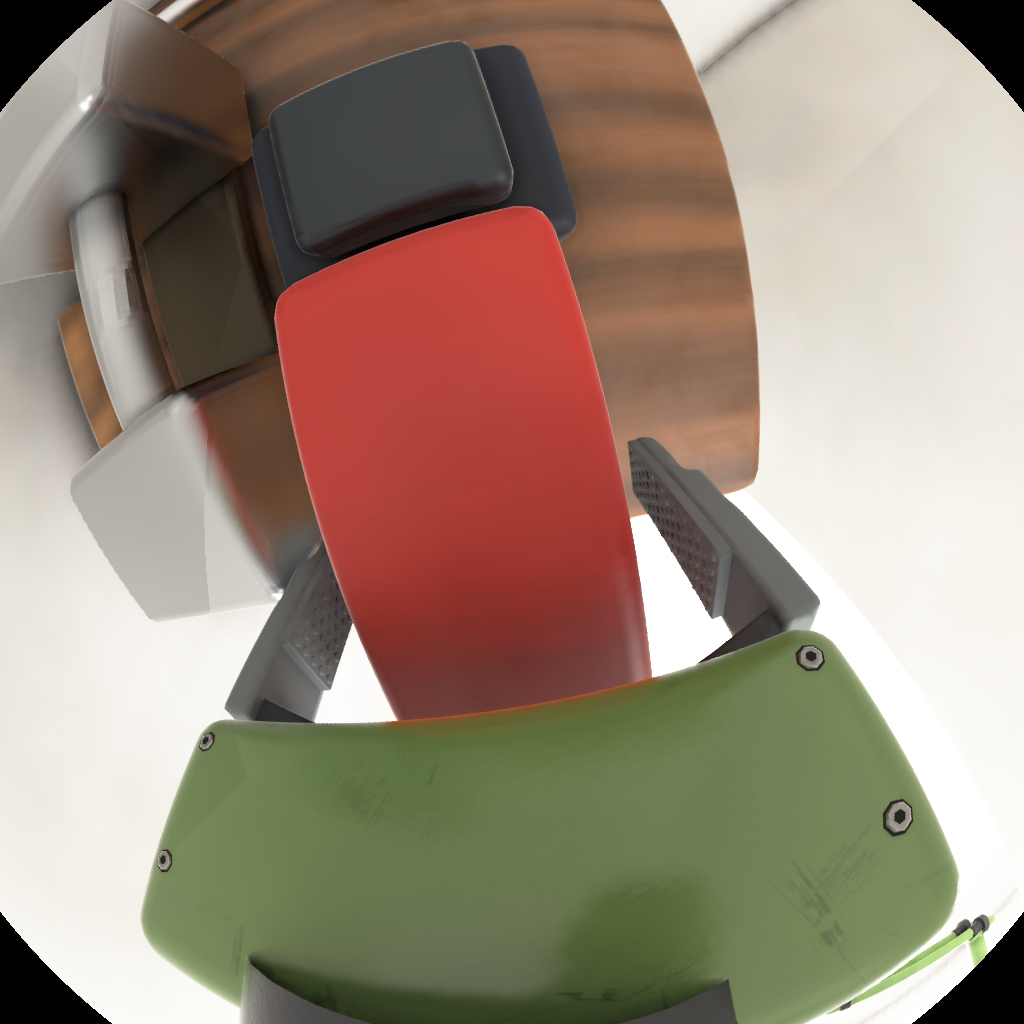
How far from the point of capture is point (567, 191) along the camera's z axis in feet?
0.324

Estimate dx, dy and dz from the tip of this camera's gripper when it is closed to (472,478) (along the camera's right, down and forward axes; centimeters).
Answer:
(-0.1, -0.2, -6.8)

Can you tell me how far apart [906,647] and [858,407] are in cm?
30.8

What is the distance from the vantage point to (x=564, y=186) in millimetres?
97

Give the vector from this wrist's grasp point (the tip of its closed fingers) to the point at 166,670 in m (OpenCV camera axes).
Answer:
(-0.220, 0.108, 0.024)

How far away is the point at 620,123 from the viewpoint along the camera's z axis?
11.2cm

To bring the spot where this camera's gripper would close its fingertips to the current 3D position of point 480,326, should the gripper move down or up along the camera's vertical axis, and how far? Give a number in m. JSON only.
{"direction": "up", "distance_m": 0.032}

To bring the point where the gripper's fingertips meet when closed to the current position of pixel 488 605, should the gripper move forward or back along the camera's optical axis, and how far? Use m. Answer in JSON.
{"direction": "back", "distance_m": 0.063}

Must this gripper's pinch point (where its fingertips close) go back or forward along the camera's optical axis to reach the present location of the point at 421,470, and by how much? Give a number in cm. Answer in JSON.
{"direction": "back", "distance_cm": 6.8}

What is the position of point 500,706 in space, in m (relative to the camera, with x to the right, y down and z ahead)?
(-0.003, 0.048, 0.088)

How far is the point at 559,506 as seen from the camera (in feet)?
0.257

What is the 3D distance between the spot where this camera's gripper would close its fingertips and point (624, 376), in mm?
93

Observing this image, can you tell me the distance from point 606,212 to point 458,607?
0.175 meters

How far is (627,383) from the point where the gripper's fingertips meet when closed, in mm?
93

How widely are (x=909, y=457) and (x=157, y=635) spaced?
687mm

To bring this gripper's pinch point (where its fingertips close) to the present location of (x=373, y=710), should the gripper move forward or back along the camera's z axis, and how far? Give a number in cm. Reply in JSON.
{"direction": "forward", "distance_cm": 27.4}

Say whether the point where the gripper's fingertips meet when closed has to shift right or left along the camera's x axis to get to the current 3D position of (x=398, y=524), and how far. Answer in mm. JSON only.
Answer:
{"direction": "left", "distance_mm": 17}

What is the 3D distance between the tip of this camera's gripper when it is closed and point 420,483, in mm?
69

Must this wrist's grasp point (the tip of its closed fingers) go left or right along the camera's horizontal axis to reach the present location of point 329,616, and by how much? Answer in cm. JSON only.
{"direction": "left", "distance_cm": 4.8}

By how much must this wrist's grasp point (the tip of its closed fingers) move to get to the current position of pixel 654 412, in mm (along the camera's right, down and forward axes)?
(80, -47, 42)
